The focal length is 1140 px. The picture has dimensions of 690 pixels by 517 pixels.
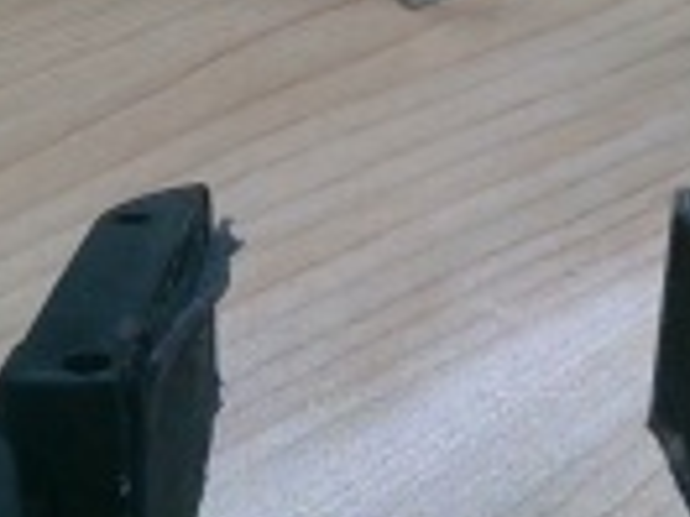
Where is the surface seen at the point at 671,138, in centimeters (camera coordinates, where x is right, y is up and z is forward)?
(5.7, 2.1, 19.9)

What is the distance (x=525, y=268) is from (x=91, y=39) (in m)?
0.09

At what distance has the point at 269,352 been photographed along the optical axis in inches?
6.37

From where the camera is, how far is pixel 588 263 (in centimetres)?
17.8

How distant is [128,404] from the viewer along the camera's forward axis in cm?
7.3

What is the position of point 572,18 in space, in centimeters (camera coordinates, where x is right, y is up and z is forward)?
(4.4, 4.7, 22.1)

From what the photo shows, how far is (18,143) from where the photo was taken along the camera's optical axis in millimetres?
187

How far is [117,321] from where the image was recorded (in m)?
0.08

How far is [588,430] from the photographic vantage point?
0.16 metres

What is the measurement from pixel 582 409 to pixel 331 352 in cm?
3.6

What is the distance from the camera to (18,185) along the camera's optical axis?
180mm

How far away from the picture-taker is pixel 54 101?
19.4cm

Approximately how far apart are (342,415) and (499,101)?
0.07m

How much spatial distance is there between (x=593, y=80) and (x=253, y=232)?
74 millimetres

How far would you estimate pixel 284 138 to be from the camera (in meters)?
0.19

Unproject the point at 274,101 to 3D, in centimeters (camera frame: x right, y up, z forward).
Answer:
(-1.2, 2.8, 19.8)
